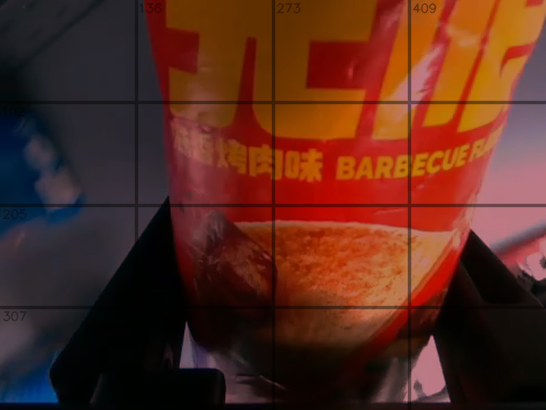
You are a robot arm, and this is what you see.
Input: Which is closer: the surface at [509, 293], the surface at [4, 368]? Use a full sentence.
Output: Between the surface at [509, 293] and the surface at [4, 368], the one closer to the camera is the surface at [509, 293].
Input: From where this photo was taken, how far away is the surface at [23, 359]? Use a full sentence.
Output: From where the picture was taken, the surface at [23, 359] is about 330mm away.
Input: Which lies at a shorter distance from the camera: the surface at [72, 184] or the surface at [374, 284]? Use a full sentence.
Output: The surface at [72, 184] and the surface at [374, 284] differ in depth, and the closer of them is the surface at [374, 284].
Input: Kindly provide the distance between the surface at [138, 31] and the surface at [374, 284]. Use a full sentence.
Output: The vector from the surface at [138, 31] to the surface at [374, 284] has a length of 251mm.
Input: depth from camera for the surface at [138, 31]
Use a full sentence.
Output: The image puts the surface at [138, 31] at a depth of 255mm.
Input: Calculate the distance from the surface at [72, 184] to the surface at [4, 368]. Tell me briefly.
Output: Straight-line distance, the surface at [72, 184] to the surface at [4, 368]: 196mm.
